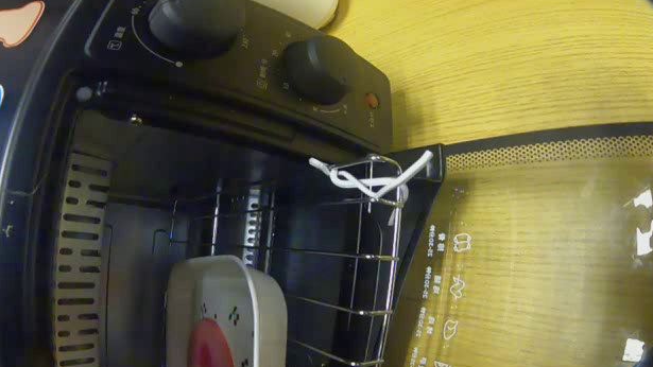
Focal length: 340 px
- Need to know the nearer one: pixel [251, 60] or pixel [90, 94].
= pixel [90, 94]
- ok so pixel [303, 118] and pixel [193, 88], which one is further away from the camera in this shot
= pixel [303, 118]
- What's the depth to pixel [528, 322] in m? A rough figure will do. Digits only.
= 0.12
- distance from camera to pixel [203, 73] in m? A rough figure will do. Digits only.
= 0.12
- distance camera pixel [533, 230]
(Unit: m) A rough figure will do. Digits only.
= 0.14
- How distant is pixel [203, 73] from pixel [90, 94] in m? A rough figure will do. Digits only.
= 0.04
